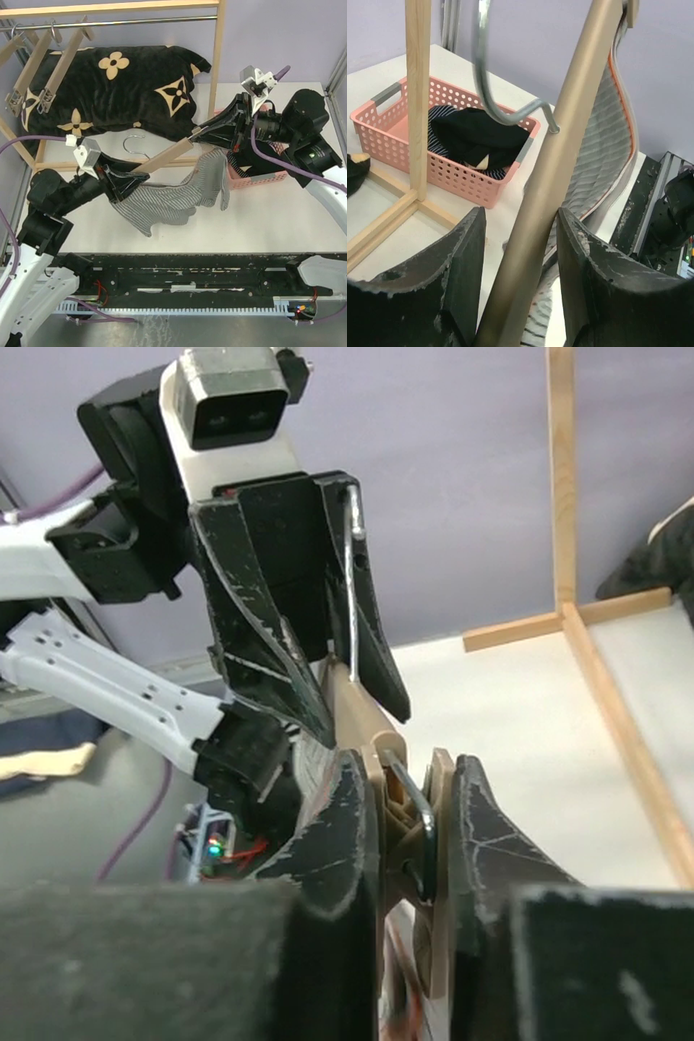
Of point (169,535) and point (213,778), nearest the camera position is point (169,535).
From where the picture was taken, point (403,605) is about eighty-seven centimetres away.
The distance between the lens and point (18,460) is seventy-five centimetres.
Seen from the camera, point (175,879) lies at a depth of sixty-seven centimetres.
